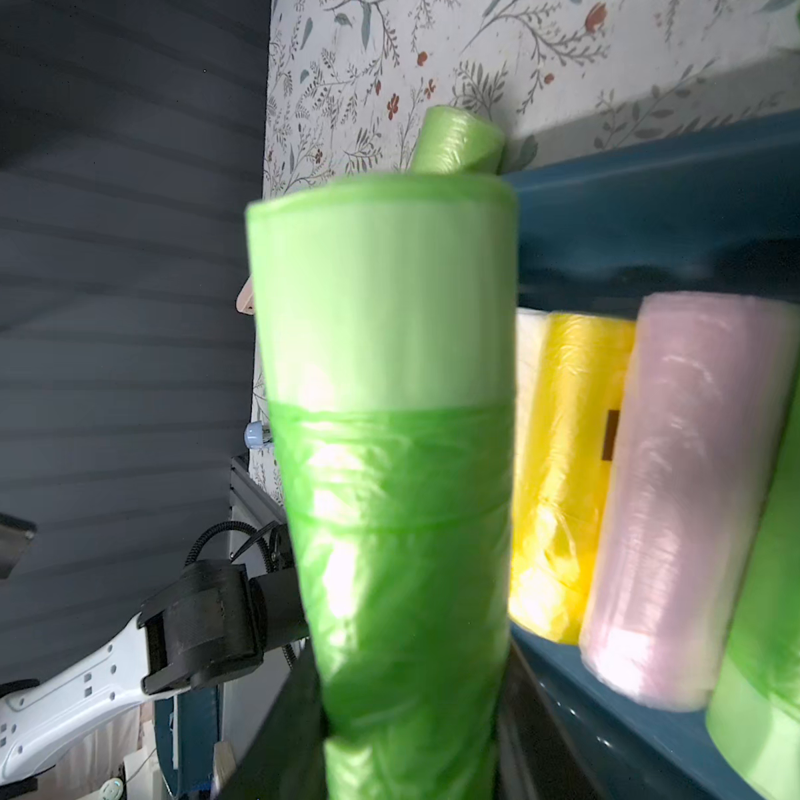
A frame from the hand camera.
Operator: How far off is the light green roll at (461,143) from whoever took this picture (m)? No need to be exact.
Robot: 0.24
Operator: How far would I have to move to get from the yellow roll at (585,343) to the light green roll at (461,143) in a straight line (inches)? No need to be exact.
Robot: 5
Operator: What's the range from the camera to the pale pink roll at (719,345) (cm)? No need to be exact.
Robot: 14
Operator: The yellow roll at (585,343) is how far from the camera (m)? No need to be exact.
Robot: 0.18
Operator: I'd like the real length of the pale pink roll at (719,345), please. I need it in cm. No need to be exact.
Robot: 13
